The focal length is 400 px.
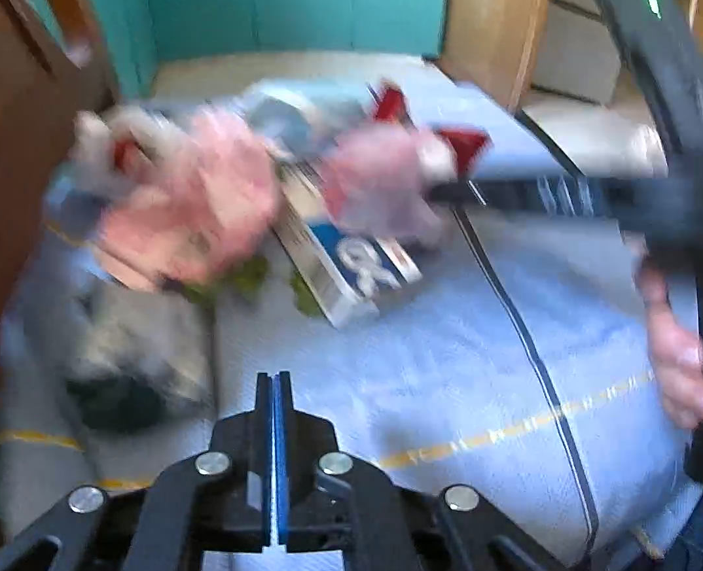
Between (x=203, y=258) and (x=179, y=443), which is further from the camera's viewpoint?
(x=203, y=258)

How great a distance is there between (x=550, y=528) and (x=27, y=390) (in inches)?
9.51

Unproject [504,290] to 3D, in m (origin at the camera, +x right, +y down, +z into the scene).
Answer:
(0.093, 0.003, 0.230)

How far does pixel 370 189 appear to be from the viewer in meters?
0.189

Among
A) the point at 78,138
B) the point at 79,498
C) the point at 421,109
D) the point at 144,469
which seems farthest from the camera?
the point at 421,109

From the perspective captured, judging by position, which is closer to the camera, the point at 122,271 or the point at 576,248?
the point at 122,271

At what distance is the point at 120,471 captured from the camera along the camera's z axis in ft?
0.463

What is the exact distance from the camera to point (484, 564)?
53mm

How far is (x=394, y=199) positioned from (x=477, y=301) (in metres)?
0.077

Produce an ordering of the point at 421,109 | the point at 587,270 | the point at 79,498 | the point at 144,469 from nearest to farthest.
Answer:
the point at 79,498 → the point at 144,469 → the point at 587,270 → the point at 421,109

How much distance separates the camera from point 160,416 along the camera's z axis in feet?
0.505

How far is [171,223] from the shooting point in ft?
0.649

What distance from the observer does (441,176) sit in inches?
7.76

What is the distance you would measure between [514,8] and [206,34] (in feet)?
4.028

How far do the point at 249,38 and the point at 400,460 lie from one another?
176.1cm

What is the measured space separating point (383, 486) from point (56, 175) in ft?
0.721

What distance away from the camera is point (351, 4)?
141.7cm

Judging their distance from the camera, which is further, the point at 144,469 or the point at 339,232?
the point at 339,232

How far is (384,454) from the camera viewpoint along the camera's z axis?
16.5 centimetres

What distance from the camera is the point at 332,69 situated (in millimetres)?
1514

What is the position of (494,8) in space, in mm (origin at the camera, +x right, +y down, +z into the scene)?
(596, -1011, 1181)

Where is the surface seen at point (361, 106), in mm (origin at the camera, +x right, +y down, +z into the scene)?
(10, -111, 235)

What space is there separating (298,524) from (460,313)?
168 mm
